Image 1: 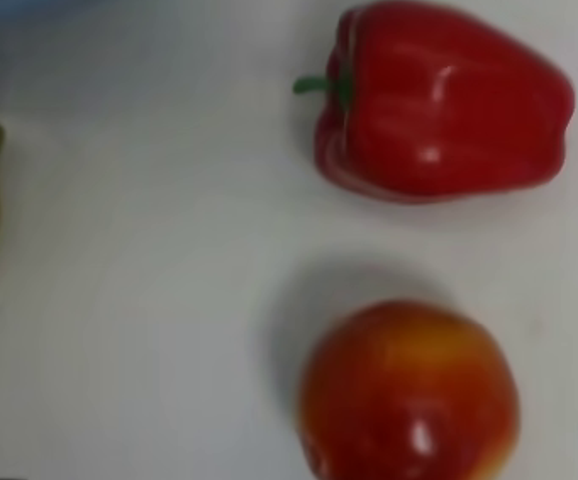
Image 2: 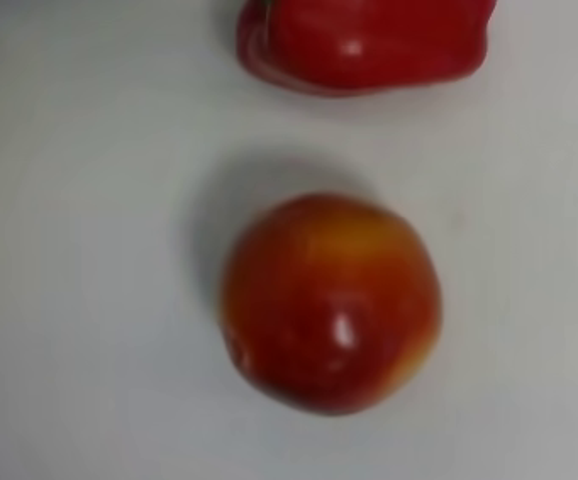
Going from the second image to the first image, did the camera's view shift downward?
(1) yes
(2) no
(2) no
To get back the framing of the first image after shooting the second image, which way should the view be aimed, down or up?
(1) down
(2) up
(2) up
